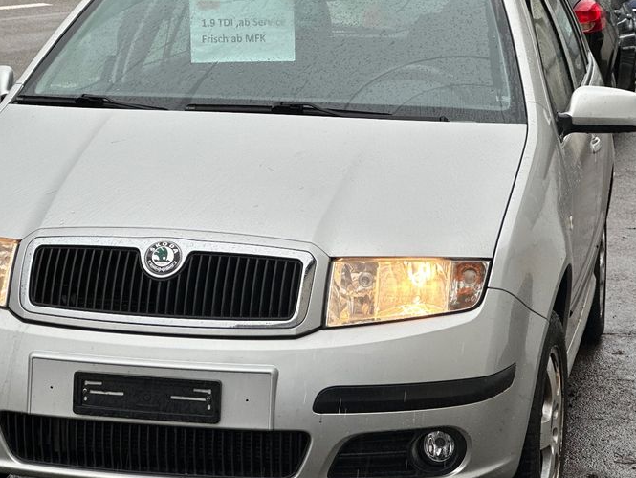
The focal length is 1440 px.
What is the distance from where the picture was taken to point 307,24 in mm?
4582

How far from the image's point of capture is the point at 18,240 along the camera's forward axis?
137 inches

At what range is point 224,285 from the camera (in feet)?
10.9

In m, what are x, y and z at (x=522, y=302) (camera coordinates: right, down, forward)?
(0.50, 0.15, 3.51)

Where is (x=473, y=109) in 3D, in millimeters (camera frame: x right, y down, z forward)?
(458, -379, 4235)

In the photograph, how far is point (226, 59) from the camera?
4.49 m

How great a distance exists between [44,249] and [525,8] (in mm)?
2029

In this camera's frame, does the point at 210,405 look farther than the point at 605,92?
No

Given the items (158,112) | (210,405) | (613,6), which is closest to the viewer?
(210,405)

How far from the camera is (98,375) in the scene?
3.29 meters

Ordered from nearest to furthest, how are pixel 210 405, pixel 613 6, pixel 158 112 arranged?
pixel 210 405 → pixel 158 112 → pixel 613 6

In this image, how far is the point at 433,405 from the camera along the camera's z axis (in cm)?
334

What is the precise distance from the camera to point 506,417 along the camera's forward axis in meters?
3.47

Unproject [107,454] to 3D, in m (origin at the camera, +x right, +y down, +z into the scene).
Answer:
(-0.50, 0.51, 3.38)

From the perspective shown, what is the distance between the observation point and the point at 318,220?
11.4 feet

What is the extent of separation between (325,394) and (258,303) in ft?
0.86

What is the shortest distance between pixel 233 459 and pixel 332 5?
1.82 m

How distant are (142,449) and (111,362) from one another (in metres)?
0.24

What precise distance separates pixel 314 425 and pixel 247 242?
452mm

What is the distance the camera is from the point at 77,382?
330cm

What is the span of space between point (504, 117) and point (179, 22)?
117 cm

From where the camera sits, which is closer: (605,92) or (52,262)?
(52,262)

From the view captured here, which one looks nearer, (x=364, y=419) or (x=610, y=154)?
(x=364, y=419)
